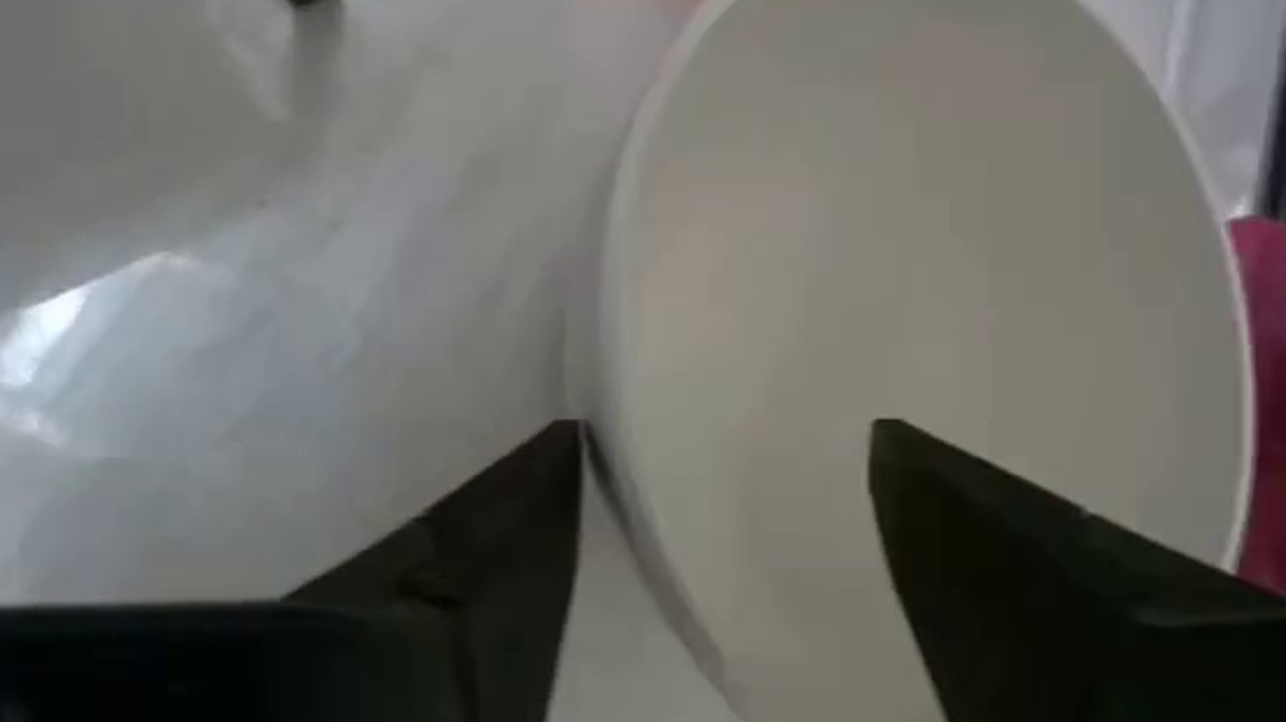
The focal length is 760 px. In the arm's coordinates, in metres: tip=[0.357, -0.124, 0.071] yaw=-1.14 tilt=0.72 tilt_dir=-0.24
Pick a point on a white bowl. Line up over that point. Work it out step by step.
White bowl: pixel (842, 306)
Going straight down, the gripper lands at: (562, 462)
Error right in the image ≈ 0.067 m
Error up in the image ≈ 0.038 m
Image right, in the arm's axes = (cos(yaw), sin(yaw)) = (cos(-1.14), sin(-1.14)) = (0.418, -0.909)
Image up, in the arm's axes = (-sin(yaw), cos(yaw)) = (0.909, 0.418)
Move = error right × image right + error up × image up = 0.067 × (0.418, -0.909) + 0.038 × (0.909, 0.418) = (0.063, -0.045) m
Goal = tip + move = (0.357, -0.124) + (0.063, -0.045) = (0.420, -0.169) m
Distance to move = √(0.063² + (-0.045)²) = 0.077 m
Lined up before the move (within 0.02 m)? 0.077 ≥ 0.02, so no
